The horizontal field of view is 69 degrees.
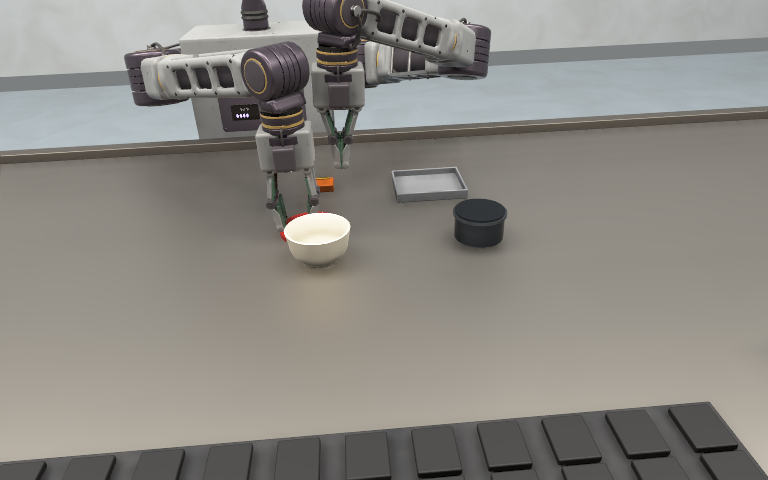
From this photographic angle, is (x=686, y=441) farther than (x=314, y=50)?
No

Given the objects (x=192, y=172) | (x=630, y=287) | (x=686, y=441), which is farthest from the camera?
(x=192, y=172)

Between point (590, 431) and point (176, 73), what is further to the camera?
point (176, 73)

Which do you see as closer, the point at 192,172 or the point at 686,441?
the point at 686,441

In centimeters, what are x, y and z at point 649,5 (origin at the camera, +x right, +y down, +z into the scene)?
(265.2, -234.3, 560.2)

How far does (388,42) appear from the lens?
0.897 meters

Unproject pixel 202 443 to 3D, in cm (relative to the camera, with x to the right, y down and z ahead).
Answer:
(-17.9, 20.0, 55.2)

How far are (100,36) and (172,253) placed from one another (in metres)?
5.432

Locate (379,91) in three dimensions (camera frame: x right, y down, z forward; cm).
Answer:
(-3.6, -120.4, 454.8)

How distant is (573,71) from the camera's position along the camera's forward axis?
4897mm

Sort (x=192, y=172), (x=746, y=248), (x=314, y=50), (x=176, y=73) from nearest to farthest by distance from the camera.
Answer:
1. (x=746, y=248)
2. (x=176, y=73)
3. (x=192, y=172)
4. (x=314, y=50)

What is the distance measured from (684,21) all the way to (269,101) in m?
6.214

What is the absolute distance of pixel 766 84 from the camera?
4345 mm

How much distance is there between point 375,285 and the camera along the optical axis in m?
0.779

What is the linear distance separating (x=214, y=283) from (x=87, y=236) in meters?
0.293

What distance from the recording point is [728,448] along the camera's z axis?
0.506 metres

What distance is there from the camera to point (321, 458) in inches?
20.33

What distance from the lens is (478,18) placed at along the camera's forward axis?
18.164 feet

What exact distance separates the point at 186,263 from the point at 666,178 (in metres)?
0.867

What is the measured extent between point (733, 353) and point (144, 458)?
633mm

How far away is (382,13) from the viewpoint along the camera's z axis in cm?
87.6

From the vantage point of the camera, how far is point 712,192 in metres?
0.995

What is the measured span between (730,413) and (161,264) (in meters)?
0.753
